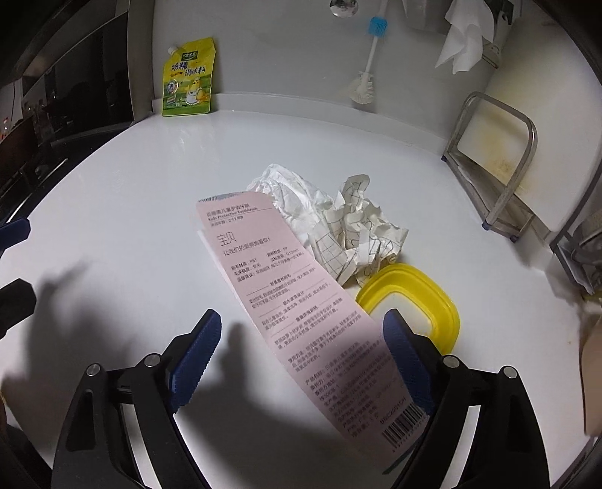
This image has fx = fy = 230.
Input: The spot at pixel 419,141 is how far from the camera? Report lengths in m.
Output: Maybe 0.376 m.
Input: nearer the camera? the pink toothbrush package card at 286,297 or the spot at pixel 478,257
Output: The pink toothbrush package card at 286,297 is closer.
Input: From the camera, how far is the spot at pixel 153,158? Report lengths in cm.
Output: Depth: 25.0 cm.
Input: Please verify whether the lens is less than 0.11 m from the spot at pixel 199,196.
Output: No.
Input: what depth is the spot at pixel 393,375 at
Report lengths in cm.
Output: Close to 10.4 cm.
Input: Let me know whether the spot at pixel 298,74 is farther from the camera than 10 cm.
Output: Yes.
